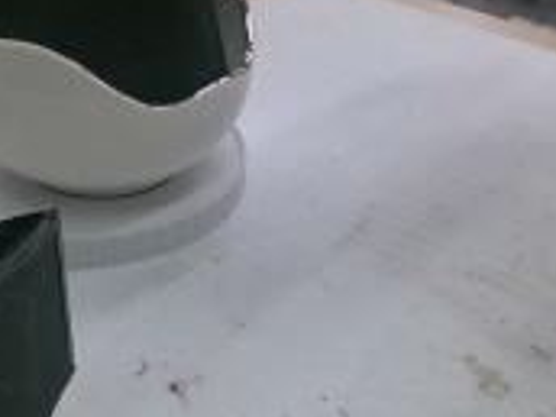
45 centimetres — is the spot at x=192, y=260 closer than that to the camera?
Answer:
yes
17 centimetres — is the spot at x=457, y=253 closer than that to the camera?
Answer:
no
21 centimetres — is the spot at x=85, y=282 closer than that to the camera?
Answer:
no
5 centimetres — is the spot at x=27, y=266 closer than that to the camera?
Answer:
no
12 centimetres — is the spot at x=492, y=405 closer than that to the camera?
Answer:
no
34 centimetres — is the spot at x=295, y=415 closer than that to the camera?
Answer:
yes
